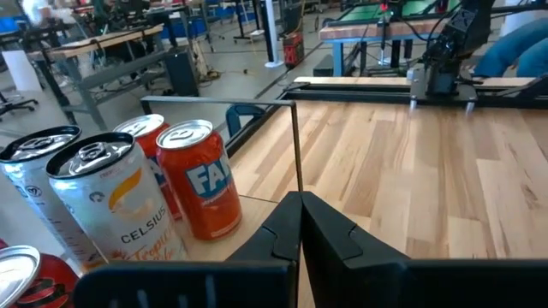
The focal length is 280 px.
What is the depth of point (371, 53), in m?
2.638
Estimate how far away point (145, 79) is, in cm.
375.0
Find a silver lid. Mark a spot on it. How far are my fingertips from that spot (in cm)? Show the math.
Where the fingertips would meet: pixel (301, 205), depth ~ 11.0 cm
Silver lid: pixel (187, 133), depth ~ 26.4 cm
Forward = object depth - fingertip depth = 26.4 - 11.0 = 15.4 cm
Right of the fingertips ~ -9.5 cm
Down from the fingertips ~ -4.1 cm
Distance = sqrt(forward**2 + right**2 + down**2) = sqrt(15.4**2 + (-9.5)**2 + (-4.1)**2) = 18.6 cm
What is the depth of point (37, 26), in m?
2.871
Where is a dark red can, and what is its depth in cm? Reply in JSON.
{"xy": [38, 277], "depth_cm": 14.6}
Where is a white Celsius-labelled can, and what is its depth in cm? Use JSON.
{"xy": [27, 153], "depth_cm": 19.4}
